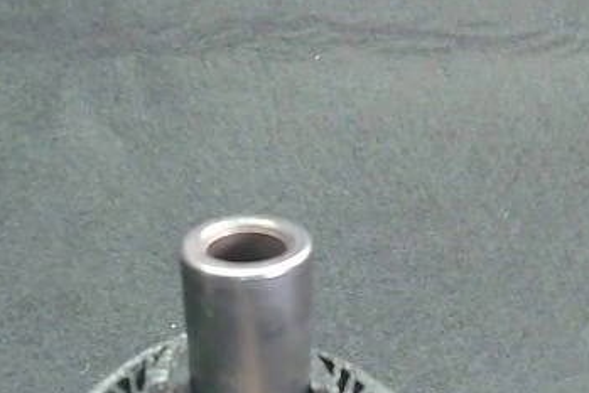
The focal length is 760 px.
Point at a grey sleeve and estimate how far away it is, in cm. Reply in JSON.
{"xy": [245, 334], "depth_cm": 11.2}
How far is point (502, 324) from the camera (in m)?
0.286
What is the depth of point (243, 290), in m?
0.109
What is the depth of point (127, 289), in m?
0.237
